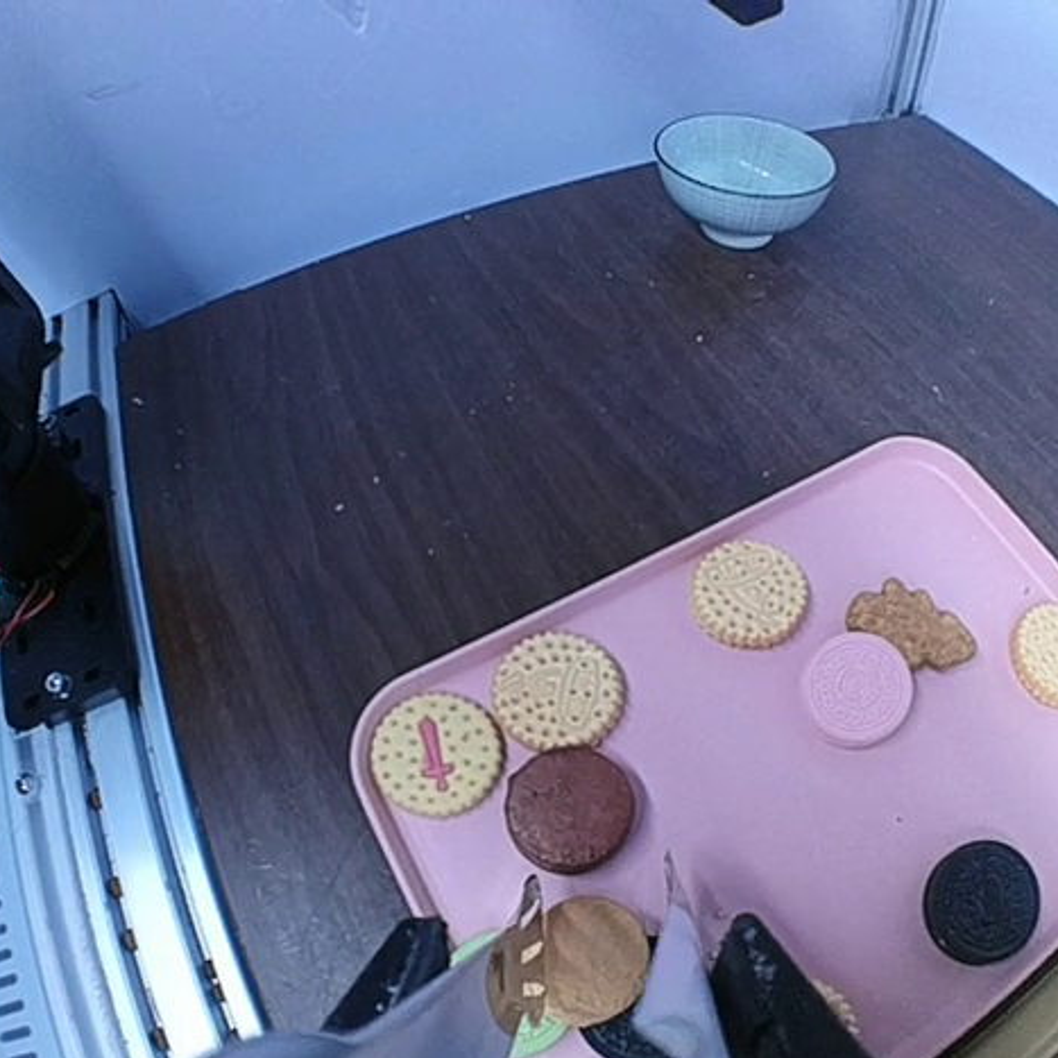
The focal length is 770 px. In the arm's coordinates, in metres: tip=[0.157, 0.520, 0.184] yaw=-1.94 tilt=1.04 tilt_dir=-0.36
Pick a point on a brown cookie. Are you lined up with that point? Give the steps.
Brown cookie: pixel (567, 803)
Going straight down, the gripper lands at: (590, 991)
Offset right in the image ≈ -0.007 m
Offset up in the image ≈ 0.064 m
Image right, in the arm's axes = (cos(yaw), sin(yaw)) = (cos(-1.94), sin(-1.94)) = (-0.361, -0.933)
Image up, in the arm's axes = (-sin(yaw), cos(yaw)) = (0.933, -0.361)
Move = offset right × image right + offset up × image up = -0.007 × (-0.361, -0.933) + 0.064 × (0.933, -0.361) = (0.062, -0.017) m
Target = tip + move = (0.157, 0.520) + (0.062, -0.017) = (0.219, 0.503) m
Distance to move = √(0.062² + (-0.017)²) = 0.064 m
Lined up (within 0.02 m)? 0.064 ≥ 0.02, so no
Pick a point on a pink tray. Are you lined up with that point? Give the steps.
Pink tray: pixel (794, 828)
Going straight down, the gripper lands at: (590, 991)
Offset right in the image ≈ 0.075 m
Offset up in the image ≈ 0.055 m
Image right, in the arm's axes = (cos(yaw), sin(yaw)) = (cos(-1.94), sin(-1.94)) = (-0.361, -0.933)
Image up, in the arm's axes = (-sin(yaw), cos(yaw)) = (0.933, -0.361)
Move = offset right × image right + offset up × image up = 0.075 × (-0.361, -0.933) + 0.055 × (0.933, -0.361) = (0.024, -0.090) m
Target = tip + move = (0.157, 0.520) + (0.024, -0.090) = (0.181, 0.430) m
Distance to move = √(0.024² + (-0.090)²) = 0.093 m
Lined up (within 0.02 m)? 0.093 ≥ 0.02, so no
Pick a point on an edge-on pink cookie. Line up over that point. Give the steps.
Edge-on pink cookie: pixel (859, 678)
Going straight down, the gripper lands at: (590, 991)
Offset right in the image ≈ 0.106 m
Offset up in the image ≈ 0.108 m
Image right, in the arm's axes = (cos(yaw), sin(yaw)) = (cos(-1.94), sin(-1.94)) = (-0.361, -0.933)
Image up, in the arm's axes = (-sin(yaw), cos(yaw)) = (0.933, -0.361)
Move = offset right × image right + offset up × image up = 0.106 × (-0.361, -0.933) + 0.108 × (0.933, -0.361) = (0.062, -0.138) m
Target = tip + move = (0.157, 0.520) + (0.062, -0.138) = (0.219, 0.382) m
Distance to move = √(0.062² + (-0.138)²) = 0.151 m
Lined up before the move (within 0.02 m)? 0.151 ≥ 0.02, so no
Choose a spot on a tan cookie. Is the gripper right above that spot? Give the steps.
Tan cookie: pixel (748, 587)
Going straight down, the gripper lands at: (590, 991)
Offset right in the image ≈ 0.067 m
Offset up in the image ≈ 0.150 m
Image right, in the arm's axes = (cos(yaw), sin(yaw)) = (cos(-1.94), sin(-1.94)) = (-0.361, -0.933)
Image up, in the arm's axes = (-sin(yaw), cos(yaw)) = (0.933, -0.361)
Move = offset right × image right + offset up × image up = 0.067 × (-0.361, -0.933) + 0.150 × (0.933, -0.361) = (0.116, -0.117) m
Target = tip + move = (0.157, 0.520) + (0.116, -0.117) = (0.273, 0.403) m
Distance to move = √(0.116² + (-0.117)²) = 0.165 m
Lined up (within 0.02 m)? 0.165 ≥ 0.02, so no
